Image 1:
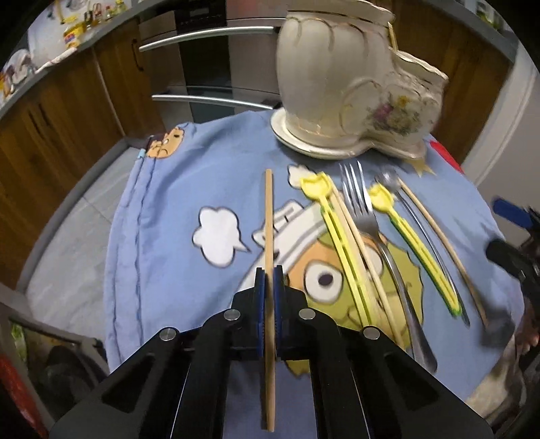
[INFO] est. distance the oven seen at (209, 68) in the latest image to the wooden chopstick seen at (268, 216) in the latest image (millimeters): 556
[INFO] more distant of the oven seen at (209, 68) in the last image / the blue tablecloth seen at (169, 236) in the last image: oven
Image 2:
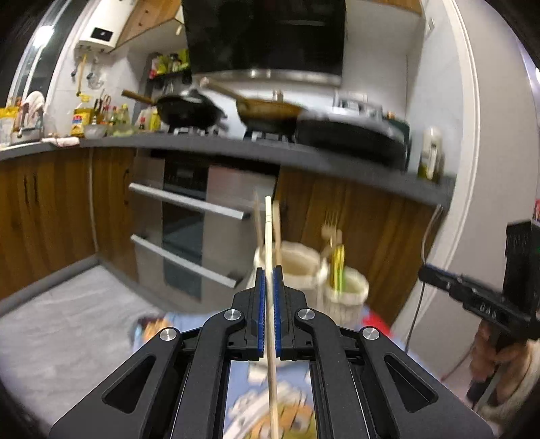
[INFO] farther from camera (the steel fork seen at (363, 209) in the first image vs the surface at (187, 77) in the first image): surface at (187, 77) in the first image
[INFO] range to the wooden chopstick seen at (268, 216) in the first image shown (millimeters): 154
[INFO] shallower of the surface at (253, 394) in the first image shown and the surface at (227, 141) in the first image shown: surface at (253, 394) in the first image shown
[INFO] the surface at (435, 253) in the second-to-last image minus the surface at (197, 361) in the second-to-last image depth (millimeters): 85
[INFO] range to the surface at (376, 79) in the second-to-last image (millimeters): 107
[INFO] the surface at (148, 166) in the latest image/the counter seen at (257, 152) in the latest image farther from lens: surface at (148, 166) in the latest image
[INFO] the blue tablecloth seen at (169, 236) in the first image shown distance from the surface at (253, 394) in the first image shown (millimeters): 120
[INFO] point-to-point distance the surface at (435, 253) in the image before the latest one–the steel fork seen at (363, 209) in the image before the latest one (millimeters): 79
